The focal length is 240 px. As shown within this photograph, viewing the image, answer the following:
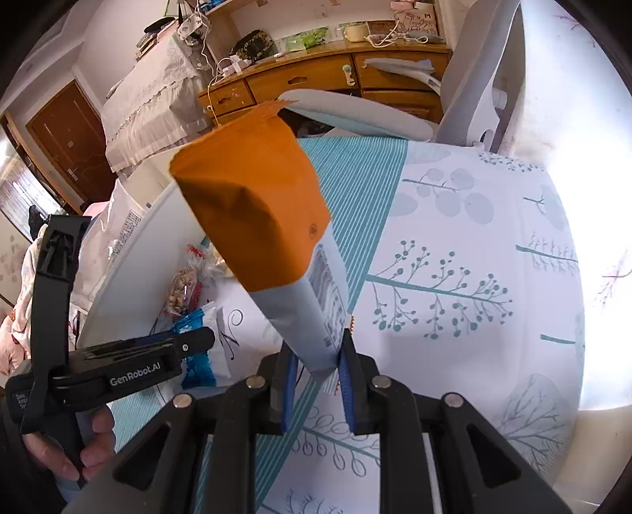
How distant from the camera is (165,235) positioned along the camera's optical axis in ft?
0.727

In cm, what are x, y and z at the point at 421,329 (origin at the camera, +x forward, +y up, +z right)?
(16.3, -4.2, 7.6)

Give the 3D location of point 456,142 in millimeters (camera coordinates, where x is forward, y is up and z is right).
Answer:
(317, 220, 237)

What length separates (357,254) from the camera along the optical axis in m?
0.210

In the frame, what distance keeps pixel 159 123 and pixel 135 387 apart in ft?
5.135

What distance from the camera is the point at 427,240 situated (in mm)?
197

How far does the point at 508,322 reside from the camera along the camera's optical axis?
14.1 centimetres

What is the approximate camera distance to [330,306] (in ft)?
0.322

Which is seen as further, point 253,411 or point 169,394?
point 169,394

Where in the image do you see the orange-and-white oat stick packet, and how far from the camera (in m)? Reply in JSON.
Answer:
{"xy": [260, 221], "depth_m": 0.059}

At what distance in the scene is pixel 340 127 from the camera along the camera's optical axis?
311 millimetres

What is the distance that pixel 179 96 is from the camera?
0.905 m

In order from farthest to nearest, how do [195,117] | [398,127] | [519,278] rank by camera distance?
[195,117] → [398,127] → [519,278]

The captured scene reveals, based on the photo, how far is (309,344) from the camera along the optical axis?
9.7 cm

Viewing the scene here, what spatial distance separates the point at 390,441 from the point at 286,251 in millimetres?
61

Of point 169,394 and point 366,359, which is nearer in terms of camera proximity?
point 366,359

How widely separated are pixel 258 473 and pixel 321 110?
41.1cm

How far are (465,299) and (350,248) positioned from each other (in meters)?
0.109
